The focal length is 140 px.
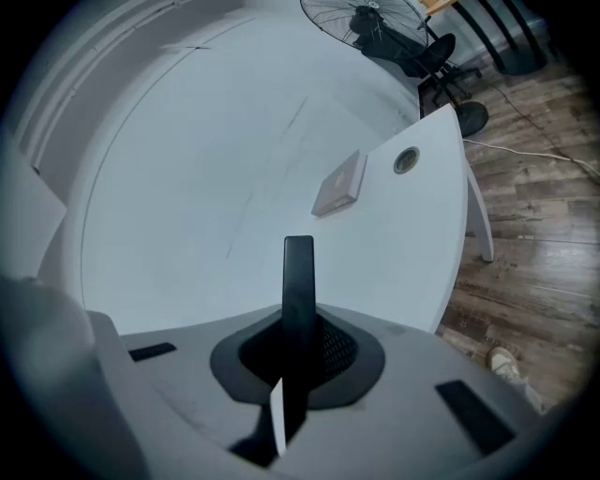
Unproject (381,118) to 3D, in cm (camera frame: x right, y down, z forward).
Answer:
(60.3, -90.2, 80.6)

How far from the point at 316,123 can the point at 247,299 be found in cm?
102.5

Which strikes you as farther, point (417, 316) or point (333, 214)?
point (333, 214)

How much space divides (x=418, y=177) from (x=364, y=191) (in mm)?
157

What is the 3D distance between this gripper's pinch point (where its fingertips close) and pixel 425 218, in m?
0.214

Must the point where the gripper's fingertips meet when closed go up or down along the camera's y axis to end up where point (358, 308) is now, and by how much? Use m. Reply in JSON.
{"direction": "down", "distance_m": 0.076}

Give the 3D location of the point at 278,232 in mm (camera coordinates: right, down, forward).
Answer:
(-108, -19, 662)

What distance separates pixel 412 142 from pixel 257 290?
77.0 cm

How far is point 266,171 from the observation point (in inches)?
25.01

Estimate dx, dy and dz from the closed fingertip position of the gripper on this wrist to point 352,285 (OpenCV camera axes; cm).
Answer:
(10.9, 4.6, 16.4)

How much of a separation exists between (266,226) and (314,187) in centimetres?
31.0

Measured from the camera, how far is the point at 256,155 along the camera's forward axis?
619mm

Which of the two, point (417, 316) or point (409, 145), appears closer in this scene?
point (417, 316)

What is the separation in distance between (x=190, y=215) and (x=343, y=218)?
0.658 meters

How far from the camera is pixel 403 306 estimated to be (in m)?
0.157

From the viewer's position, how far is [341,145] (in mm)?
727

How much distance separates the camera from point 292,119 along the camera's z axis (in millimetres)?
651

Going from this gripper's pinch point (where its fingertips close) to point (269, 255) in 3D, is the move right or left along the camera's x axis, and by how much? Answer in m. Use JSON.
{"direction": "left", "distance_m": 0.146}

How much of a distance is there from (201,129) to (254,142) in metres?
0.307

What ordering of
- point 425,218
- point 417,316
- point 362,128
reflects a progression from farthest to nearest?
point 362,128
point 425,218
point 417,316

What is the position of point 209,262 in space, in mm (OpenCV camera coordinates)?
(-430, 121, 587)

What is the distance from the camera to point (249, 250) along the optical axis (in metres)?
0.633

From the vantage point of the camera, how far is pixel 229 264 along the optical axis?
61.1cm

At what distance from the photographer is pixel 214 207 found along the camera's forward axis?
1.917 ft

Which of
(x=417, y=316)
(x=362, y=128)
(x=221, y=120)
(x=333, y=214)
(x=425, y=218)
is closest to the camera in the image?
(x=417, y=316)

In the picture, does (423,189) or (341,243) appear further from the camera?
(341,243)

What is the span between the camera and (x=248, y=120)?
1.956ft
